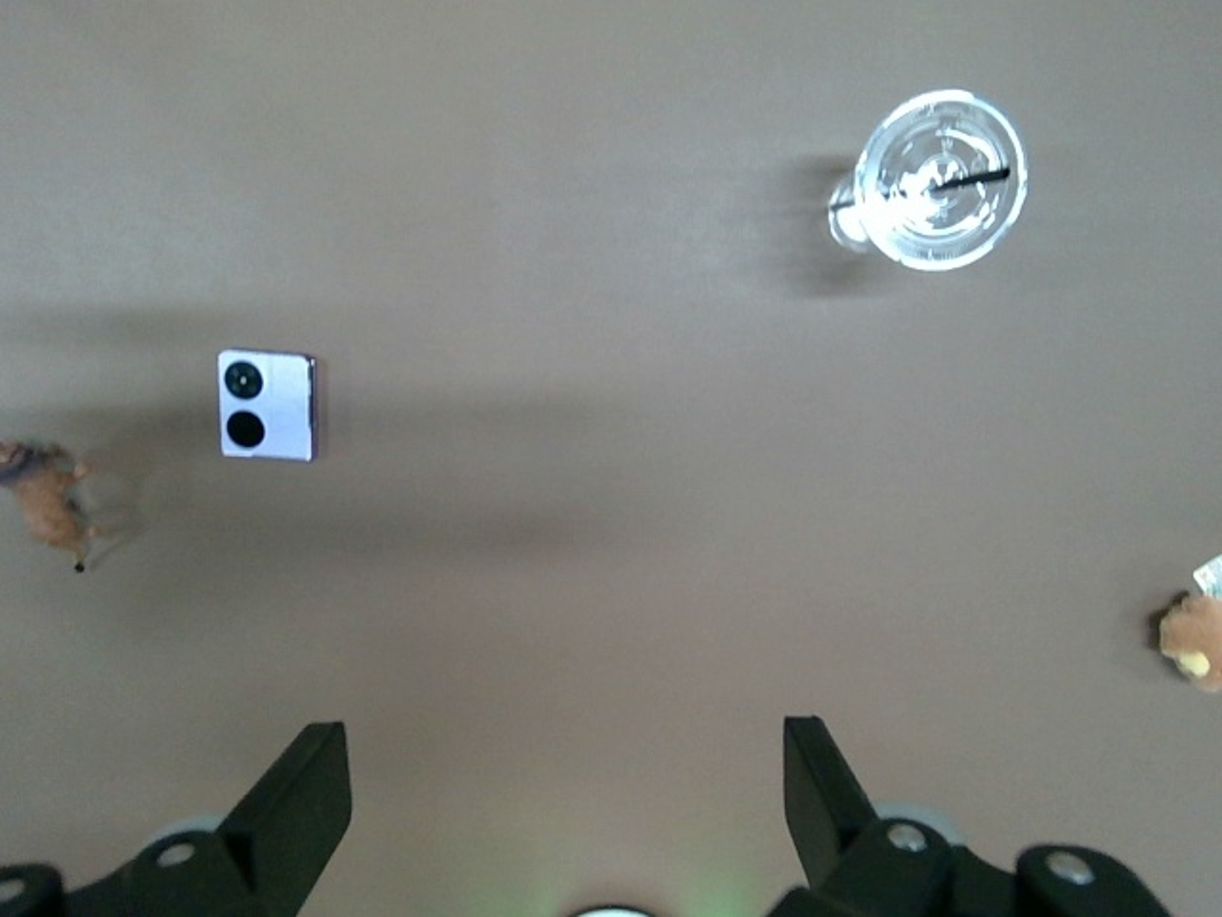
**Question:** Measured side to side, is the phone larger than 39 mm? Format: JSON
**Answer:** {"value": true}

**Question:** From where this photo was taken, how far away is the phone? (in mm) Format: JSON
**Answer:** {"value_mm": 595}

**Question:** What is the true 3D distance from the lion at pixel (42, 493) to the phone at pixel (268, 404)? (in mm) Format: JSON
**Answer:** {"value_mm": 198}

